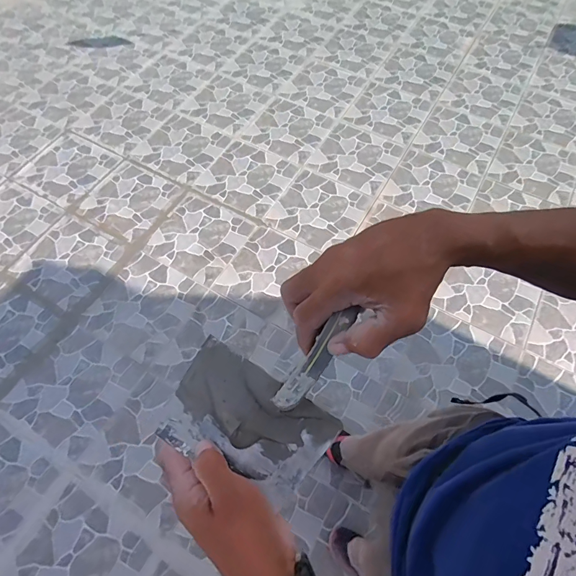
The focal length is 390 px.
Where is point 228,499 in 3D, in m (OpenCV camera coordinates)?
(-0.044, 0.155, 0.281)

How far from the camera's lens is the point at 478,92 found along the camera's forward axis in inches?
85.86

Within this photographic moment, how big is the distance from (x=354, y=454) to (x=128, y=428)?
2.948 feet

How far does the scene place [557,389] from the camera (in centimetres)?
140.5

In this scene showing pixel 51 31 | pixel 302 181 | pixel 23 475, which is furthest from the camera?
pixel 51 31

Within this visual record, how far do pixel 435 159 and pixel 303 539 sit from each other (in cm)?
174.1

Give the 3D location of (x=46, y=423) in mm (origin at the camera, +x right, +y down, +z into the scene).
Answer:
(-841, 470, 1340)

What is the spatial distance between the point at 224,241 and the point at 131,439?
0.84 m

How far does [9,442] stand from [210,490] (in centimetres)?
140.2

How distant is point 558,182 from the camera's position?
1961mm

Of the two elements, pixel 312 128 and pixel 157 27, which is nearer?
pixel 312 128

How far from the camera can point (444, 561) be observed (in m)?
0.35

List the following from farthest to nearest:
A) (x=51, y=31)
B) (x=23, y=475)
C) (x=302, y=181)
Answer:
(x=51, y=31) → (x=302, y=181) → (x=23, y=475)

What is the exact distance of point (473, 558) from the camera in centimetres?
32.7

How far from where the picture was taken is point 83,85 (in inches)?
77.77

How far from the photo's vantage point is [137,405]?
1.37m

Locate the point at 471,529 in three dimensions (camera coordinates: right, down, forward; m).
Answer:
(0.165, 0.216, 0.345)

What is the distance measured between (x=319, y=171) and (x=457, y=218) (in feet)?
5.37

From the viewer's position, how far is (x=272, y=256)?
1.64m

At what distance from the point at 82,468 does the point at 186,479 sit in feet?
4.07

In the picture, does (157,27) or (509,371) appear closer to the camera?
(509,371)

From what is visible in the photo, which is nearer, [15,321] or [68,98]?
[15,321]

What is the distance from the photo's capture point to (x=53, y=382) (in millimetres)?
1397
